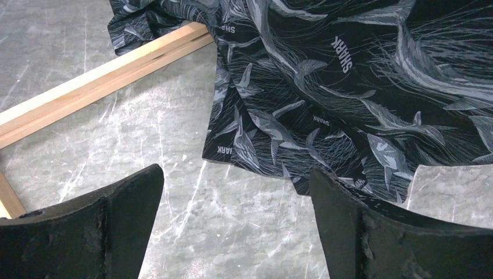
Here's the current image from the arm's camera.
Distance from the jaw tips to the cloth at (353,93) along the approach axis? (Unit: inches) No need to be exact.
2
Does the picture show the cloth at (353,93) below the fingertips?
Nope.
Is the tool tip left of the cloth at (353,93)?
Yep.
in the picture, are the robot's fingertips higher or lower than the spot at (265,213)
Higher.
